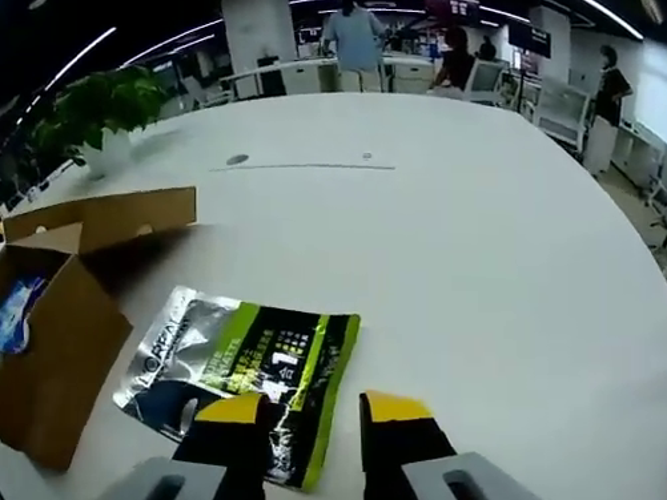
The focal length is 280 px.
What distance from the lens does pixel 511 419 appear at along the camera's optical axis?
0.126 metres

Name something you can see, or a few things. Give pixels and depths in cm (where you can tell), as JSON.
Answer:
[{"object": "round white table", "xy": [458, 224], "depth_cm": 27.0}, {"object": "potted plant", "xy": [105, 111], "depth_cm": 43.1}, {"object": "open brown cardboard shoe box", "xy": [52, 357]}]

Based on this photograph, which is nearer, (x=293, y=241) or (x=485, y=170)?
(x=293, y=241)

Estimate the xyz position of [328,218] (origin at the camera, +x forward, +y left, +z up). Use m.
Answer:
(0.286, 0.005, 0.032)

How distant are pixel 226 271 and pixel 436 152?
359 millimetres

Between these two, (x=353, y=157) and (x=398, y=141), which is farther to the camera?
(x=398, y=141)

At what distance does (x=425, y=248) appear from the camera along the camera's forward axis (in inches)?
9.70

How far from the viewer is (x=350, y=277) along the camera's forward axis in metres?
0.225

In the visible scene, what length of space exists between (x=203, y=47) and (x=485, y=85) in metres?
5.353

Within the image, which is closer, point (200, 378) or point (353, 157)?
point (200, 378)

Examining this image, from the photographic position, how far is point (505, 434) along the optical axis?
0.120 m

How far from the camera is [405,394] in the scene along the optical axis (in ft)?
0.494

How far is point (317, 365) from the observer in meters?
0.165

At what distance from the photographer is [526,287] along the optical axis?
7.98 inches

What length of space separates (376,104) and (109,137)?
68.3cm

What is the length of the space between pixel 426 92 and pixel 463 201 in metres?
2.530

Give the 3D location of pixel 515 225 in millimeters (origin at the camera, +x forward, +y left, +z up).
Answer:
(267, -205, 31)

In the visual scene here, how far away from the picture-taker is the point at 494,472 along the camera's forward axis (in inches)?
1.70
